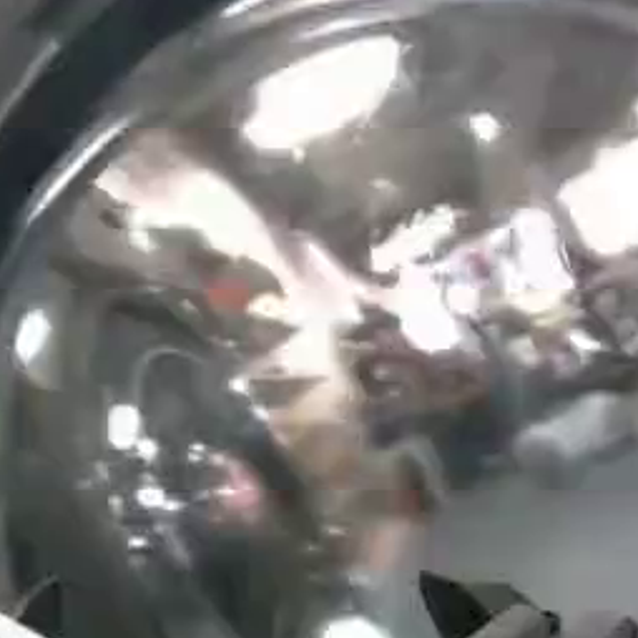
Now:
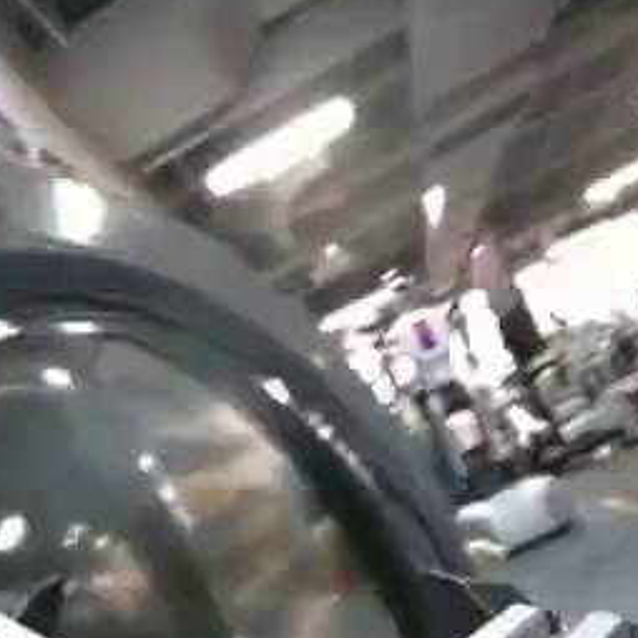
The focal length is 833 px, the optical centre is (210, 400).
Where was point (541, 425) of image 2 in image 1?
[603, 344]
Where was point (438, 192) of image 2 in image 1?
[485, 119]
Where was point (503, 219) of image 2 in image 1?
[555, 140]
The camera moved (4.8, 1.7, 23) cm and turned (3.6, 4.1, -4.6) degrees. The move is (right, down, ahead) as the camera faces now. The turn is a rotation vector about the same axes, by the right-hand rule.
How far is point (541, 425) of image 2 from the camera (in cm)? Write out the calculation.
In image 1: (603, 344)
Lens distortion: small
With the camera's turn undone = (603, 344) rotated by (-3.6, -4.1, 4.6) degrees = (533, 426)
Parallax in x = 533 − 541 = -8 px, too small to triangulate
Depth ≈ 490.9 cm
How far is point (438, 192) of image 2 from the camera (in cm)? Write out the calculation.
In image 1: (485, 119)
Lens distortion: small
With the camera's turn undone = (485, 119) rotated by (-3.6, -4.1, 4.6) degrees = (435, 201)
Parallax in y = 201 − 192 = 9 px, too small to triangulate
Depth ≈ 704.4 cm
